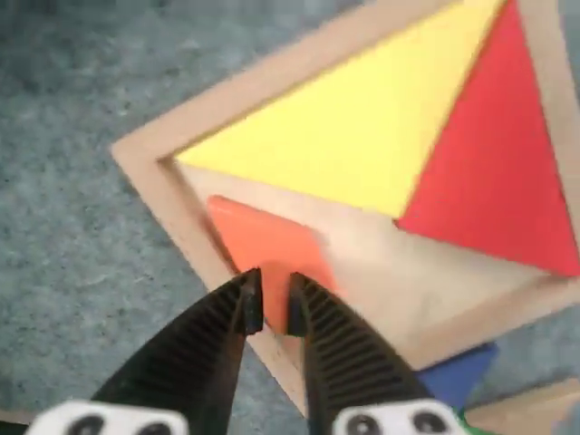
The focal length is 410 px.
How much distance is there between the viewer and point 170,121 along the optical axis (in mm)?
112

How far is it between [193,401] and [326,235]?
7.2cm

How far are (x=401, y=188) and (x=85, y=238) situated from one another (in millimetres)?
101

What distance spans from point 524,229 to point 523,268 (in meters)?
0.025

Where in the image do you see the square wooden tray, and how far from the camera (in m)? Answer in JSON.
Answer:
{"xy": [152, 171], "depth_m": 0.117}

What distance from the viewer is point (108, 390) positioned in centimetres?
7.9

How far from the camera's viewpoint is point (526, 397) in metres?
0.178

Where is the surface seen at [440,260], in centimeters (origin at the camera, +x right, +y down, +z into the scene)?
(5.5, 1.7, 14.7)

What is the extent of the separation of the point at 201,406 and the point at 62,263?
84 millimetres

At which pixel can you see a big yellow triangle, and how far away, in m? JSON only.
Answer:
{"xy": [362, 126], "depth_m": 0.116}

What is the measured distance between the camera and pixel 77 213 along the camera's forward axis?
130 mm

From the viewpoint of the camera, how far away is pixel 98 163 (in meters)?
0.124

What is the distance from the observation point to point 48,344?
0.148 metres

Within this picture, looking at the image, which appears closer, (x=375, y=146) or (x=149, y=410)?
(x=149, y=410)

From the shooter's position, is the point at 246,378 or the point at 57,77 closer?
the point at 57,77

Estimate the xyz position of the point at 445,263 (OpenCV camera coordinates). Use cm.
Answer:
(5.7, 1.8, 14.7)

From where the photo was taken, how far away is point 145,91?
0.386 ft

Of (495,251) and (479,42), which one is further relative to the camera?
(495,251)

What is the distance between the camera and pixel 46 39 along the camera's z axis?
4.34 inches

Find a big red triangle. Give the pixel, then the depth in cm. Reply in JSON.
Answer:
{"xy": [499, 173], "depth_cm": 12.3}
